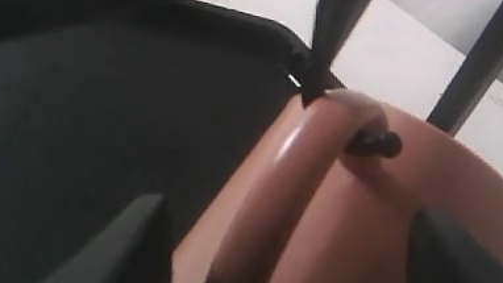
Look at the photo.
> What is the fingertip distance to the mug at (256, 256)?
Approximately 0.012 m.
